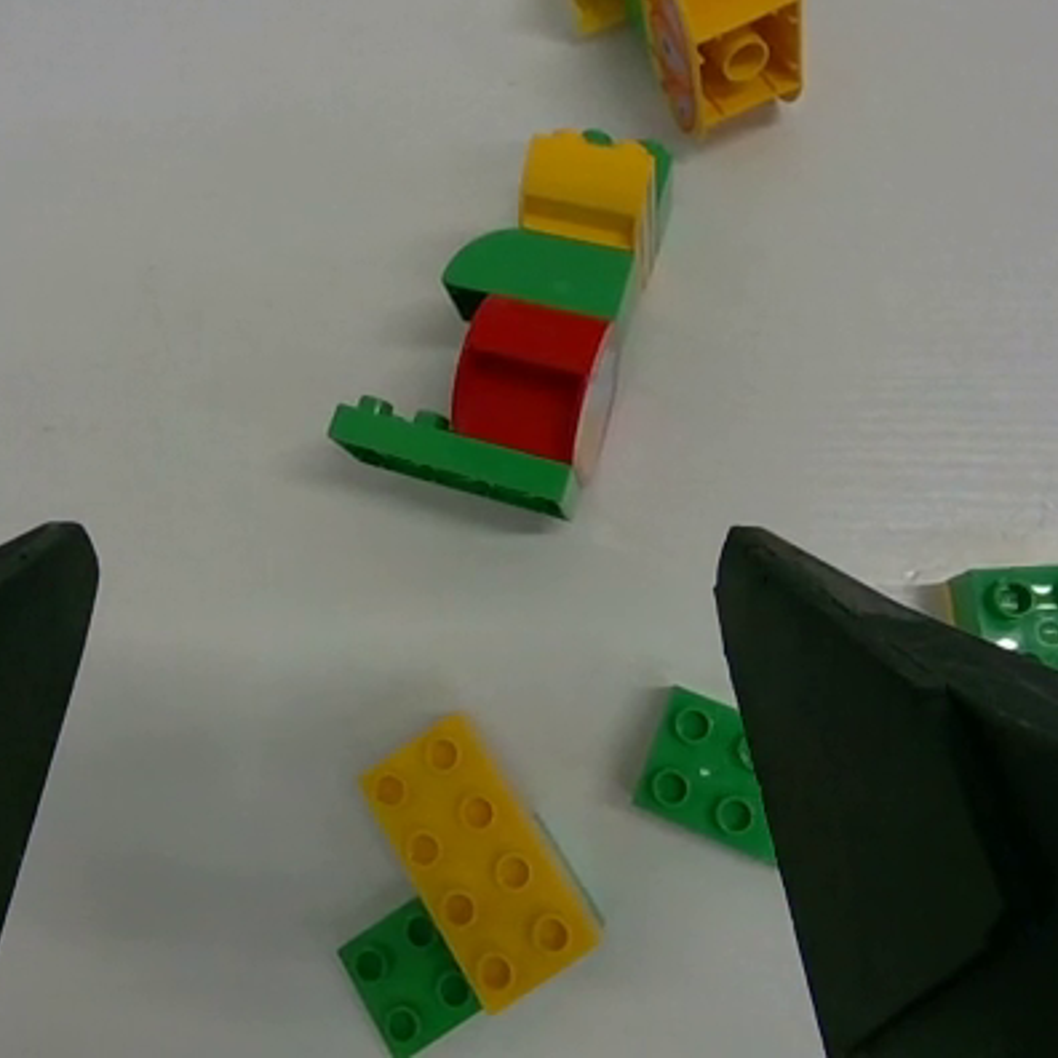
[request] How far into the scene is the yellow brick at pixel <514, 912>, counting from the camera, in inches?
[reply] 9.8 in.
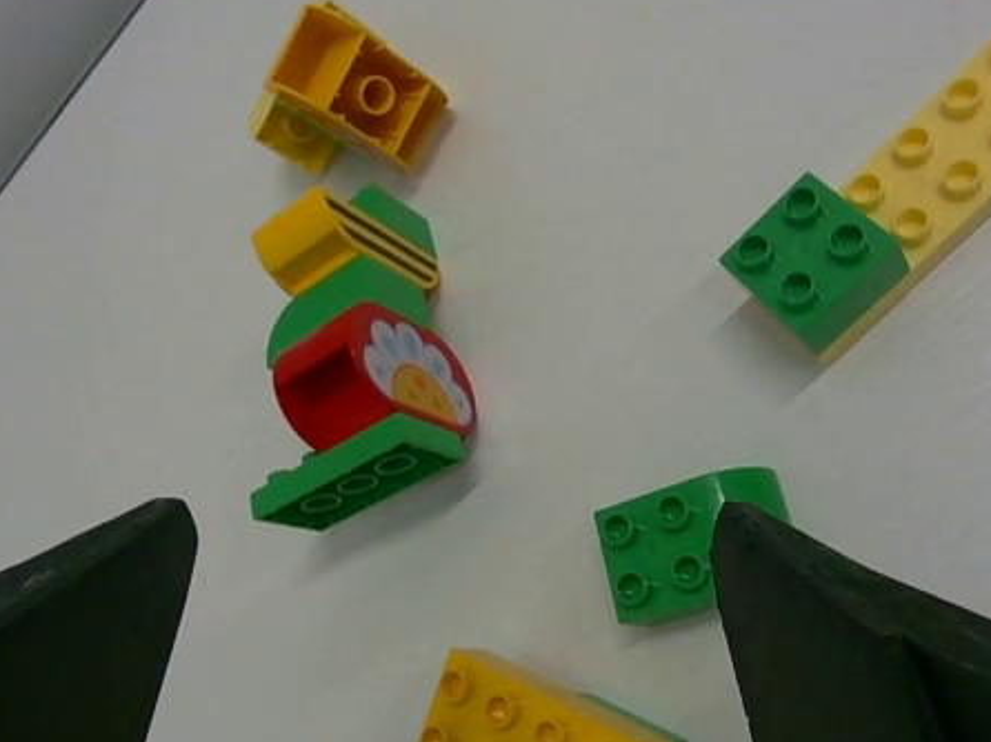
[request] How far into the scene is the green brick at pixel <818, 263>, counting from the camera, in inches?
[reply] 8.4 in.
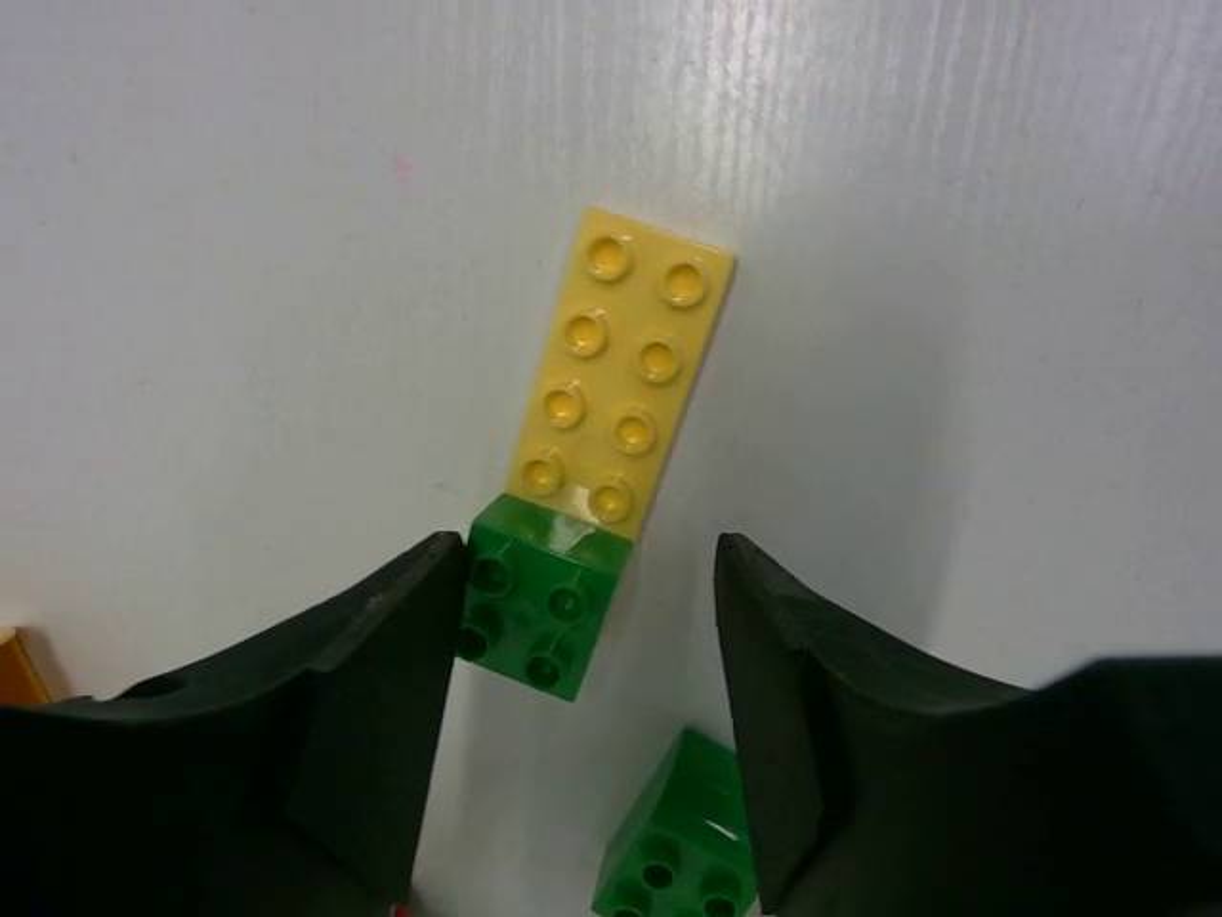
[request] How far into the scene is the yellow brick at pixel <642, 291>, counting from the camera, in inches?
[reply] 6.0 in.
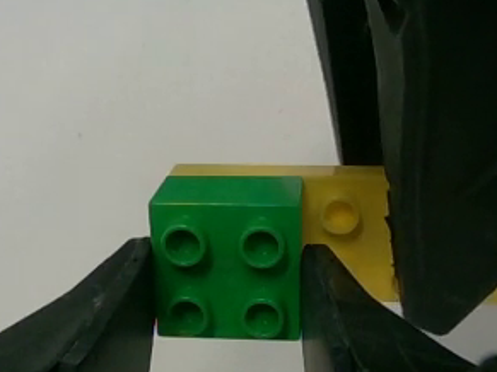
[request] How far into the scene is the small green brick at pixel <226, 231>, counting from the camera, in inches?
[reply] 5.3 in.
